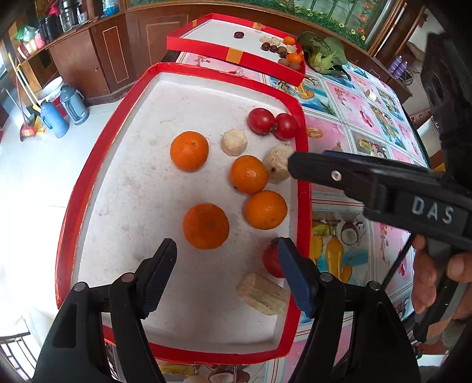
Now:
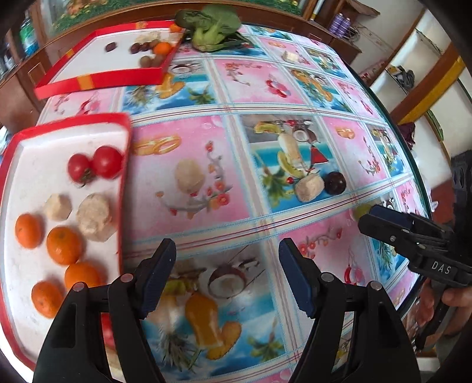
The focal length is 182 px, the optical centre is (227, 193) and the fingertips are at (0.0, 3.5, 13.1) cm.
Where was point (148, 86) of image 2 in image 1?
[288, 84]
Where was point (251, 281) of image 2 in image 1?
[360, 237]
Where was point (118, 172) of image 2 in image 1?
[292, 137]
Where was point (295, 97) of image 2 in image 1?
[376, 129]
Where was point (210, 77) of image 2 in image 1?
[327, 95]
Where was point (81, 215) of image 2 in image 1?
[279, 154]
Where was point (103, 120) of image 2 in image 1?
[271, 94]
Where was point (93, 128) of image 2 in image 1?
[259, 96]
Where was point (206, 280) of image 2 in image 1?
[340, 229]
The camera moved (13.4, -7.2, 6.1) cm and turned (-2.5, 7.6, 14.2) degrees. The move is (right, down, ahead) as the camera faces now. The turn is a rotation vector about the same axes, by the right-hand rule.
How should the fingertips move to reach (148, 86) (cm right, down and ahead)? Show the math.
Match in image 1: (288, 84)
Lens distortion: too large to triangulate
Depth ≈ 20.9 cm
Right of the camera ≈ -11.2 cm
Down from the camera ≈ -15.2 cm
Offset = (right, down, depth) - fingertips = (-11.2, -15.2, 20.9) - (0.0, 3.5, 13.1) = (-11.2, -18.7, 7.8) cm
Would the fingertips close on that exact spot? no
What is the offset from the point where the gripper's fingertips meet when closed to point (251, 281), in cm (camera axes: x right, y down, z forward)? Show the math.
Match in image 1: (360, 237)
Lens distortion: large, but it has little effect on this depth
Without the rotation = (360, 237) rotated by (2.5, -7.6, -14.2) degrees = (331, 197)
Parallax in y = 197 - 281 = -84 px
Pixels from centre = 197 - 193 = 4 px
Depth = (focal length × move down - pixels from centre × move ahead) / parallax = (182 × (-7.2) - 4 × 6.1) / (-84) = (-1310.4 - 24.4) / (-84) = -1334.8 / (-84) = 15.9 cm
Right of the camera ≈ 2.3 cm
Down from the camera ≈ 8.6 cm
Offset = (right, down, depth) - fingertips = (2.3, 8.6, 15.9) - (0.0, 3.5, 13.1) = (2.3, 5.1, 2.8) cm
Would the fingertips close on that exact spot? no
